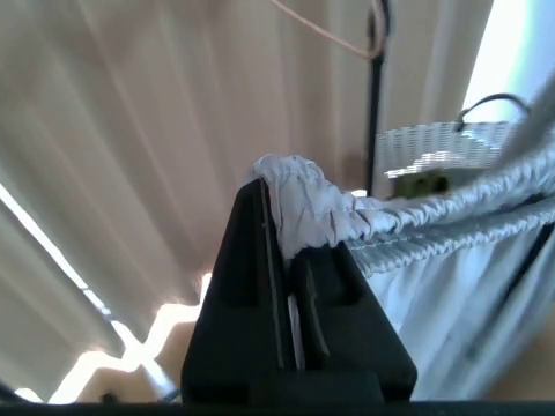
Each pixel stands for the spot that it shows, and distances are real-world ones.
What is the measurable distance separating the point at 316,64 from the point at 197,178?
16.18 inches

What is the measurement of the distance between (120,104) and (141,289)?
517 millimetres

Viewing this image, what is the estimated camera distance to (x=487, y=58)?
1.26 meters

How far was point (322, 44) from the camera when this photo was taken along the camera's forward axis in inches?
36.30

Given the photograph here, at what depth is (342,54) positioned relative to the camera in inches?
38.08

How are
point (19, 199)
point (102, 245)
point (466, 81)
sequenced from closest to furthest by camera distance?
point (19, 199)
point (102, 245)
point (466, 81)

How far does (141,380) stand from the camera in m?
1.02

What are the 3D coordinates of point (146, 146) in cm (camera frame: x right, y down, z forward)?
(-28.9, -13.6, 80.4)

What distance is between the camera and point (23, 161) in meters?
0.67

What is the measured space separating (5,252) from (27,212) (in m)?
0.11

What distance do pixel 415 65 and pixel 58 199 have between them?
1.03 metres

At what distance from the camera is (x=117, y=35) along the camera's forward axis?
65.3 centimetres

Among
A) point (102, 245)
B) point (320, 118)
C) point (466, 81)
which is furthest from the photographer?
point (466, 81)

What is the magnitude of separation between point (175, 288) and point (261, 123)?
540 mm

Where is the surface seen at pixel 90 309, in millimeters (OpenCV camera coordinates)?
(-491, 266, 947)

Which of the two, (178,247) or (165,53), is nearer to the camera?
(165,53)

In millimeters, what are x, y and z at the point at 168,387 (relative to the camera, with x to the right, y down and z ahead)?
(-304, 499, 1015)

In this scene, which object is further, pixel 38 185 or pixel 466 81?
pixel 466 81

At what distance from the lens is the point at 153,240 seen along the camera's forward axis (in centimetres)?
95.3

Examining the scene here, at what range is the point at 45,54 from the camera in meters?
0.60

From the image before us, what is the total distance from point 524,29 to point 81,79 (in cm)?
122.9

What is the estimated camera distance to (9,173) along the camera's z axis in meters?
0.66
